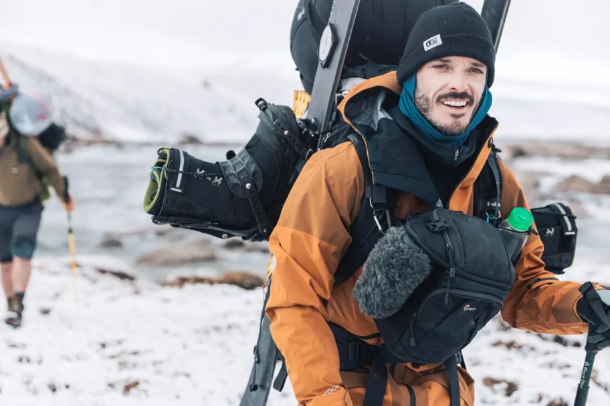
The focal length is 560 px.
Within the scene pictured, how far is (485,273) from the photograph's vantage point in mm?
1528

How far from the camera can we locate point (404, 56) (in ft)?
5.95

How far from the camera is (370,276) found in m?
1.59

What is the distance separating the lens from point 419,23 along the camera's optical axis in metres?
1.79

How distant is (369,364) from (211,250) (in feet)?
22.8

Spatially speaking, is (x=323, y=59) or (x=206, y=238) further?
(x=206, y=238)

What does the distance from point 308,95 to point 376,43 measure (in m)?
0.40

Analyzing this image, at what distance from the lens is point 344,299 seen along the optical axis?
1792mm

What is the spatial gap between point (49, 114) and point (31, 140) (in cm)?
31

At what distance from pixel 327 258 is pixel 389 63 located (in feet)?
3.07

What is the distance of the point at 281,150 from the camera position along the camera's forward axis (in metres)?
1.99

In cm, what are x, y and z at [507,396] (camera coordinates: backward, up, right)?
(-391, -134, 140)

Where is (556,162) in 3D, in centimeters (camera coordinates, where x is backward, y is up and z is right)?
(-1232, 88, 550)

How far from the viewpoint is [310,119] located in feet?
6.85

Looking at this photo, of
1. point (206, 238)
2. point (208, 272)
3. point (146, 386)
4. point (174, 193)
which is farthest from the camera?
point (206, 238)

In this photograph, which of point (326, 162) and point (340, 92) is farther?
point (340, 92)

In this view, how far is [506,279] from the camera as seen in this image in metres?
1.56

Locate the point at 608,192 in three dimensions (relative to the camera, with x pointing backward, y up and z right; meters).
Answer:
(-10.11, 0.19, 5.43)

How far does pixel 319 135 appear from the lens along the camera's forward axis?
6.65 feet

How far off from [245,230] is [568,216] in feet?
4.60

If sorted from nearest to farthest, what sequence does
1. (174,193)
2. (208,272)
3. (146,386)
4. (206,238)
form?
1. (174,193)
2. (146,386)
3. (208,272)
4. (206,238)

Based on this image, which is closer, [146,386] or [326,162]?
[326,162]

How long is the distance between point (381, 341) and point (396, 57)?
1.07m
